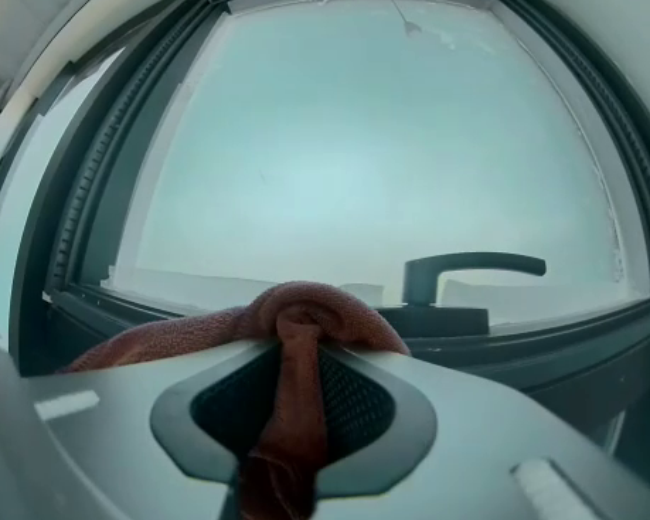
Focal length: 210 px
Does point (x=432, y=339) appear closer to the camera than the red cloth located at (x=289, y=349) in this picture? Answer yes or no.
No.

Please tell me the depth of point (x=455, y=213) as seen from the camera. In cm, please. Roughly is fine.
~20 cm.

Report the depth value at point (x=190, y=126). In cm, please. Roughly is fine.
~26 cm.

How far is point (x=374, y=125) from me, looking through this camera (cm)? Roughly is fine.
~23 cm.

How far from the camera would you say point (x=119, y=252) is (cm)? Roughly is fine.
~23 cm.

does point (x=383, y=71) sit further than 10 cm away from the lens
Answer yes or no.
Yes.

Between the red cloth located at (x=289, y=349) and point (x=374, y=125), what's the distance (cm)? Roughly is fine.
~26 cm.

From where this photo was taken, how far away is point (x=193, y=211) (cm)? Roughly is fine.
~23 cm.

